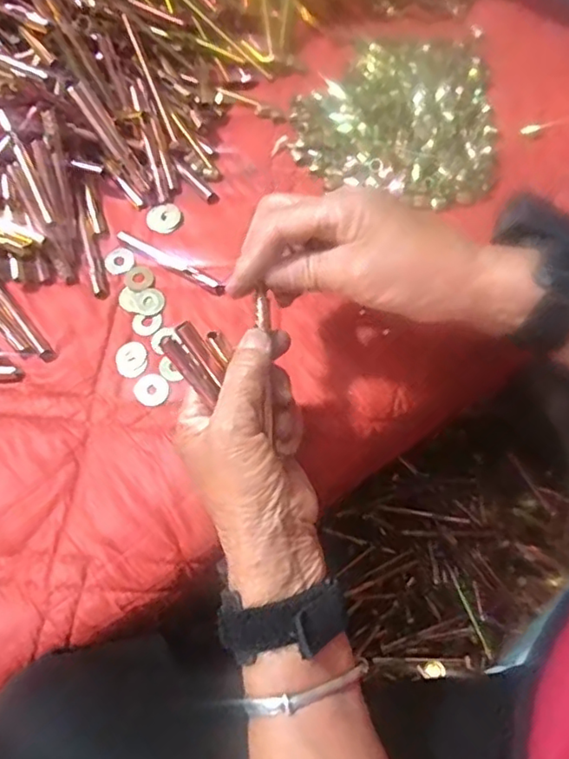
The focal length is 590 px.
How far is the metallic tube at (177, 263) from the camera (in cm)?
44.1
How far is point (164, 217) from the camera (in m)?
0.46
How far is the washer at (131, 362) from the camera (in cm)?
42.4
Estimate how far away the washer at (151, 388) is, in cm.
41.1
